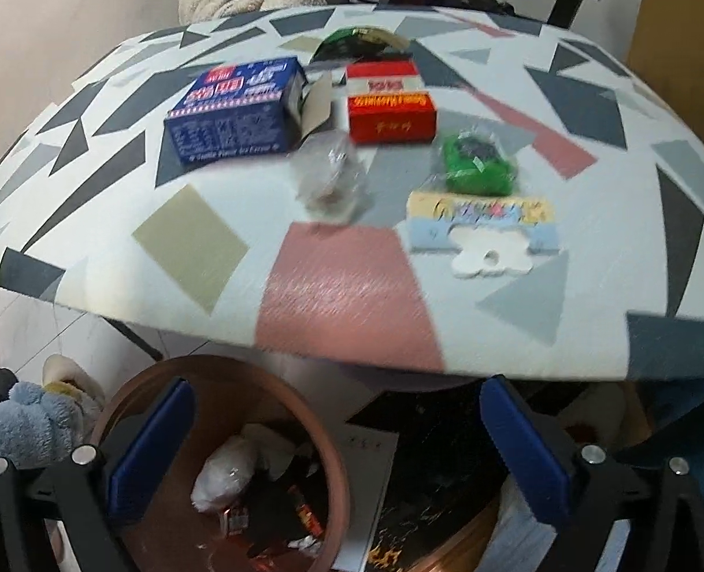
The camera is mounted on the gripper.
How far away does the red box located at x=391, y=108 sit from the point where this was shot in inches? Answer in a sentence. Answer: It's 7.9 in away.
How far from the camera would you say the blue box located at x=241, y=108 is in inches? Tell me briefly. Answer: Roughly 7.6 in.
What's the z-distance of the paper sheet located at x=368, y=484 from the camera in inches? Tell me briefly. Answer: Around 19.2 in.
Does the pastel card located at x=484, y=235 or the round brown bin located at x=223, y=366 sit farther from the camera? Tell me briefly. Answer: The round brown bin.
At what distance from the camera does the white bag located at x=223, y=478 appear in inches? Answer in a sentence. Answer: I'd say 15.2 in.
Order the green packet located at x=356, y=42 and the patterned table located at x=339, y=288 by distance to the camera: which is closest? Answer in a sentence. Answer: The patterned table is nearer the lens.
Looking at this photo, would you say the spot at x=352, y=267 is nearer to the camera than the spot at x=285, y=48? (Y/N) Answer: Y
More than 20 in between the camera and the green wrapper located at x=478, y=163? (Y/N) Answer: N
